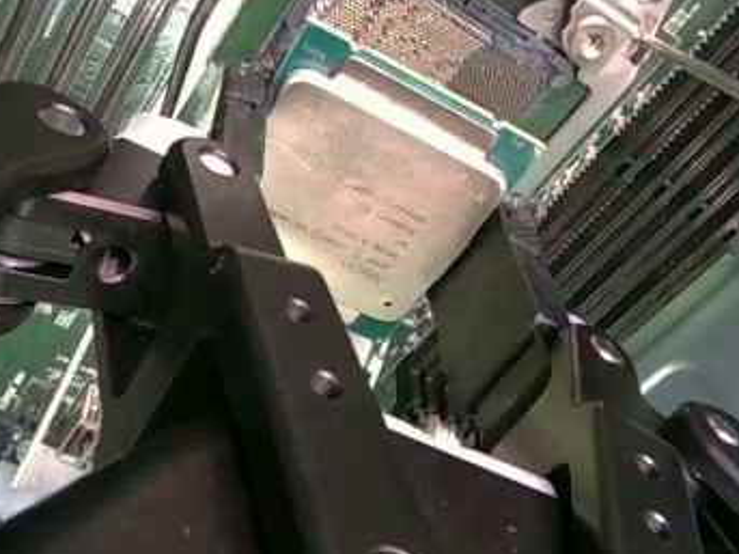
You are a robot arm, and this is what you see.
Find out if the spot at pixel 692,296 is farther than 40 cm from the camera
Return a boolean.
False
Not the pixel distance, the real one: how far is the spot at pixel 692,296 from the cpu at pixel 386,186, in centimetres? Round it.
9
Please report the distance between the lens and the cpu at pixel 386,186. (in centimetres) Round it.
15
The spot at pixel 593,460 — depth, in centimetres? Round it.
10
Quick one: depth of the spot at pixel 324,501, in centimetres? Round it.
7
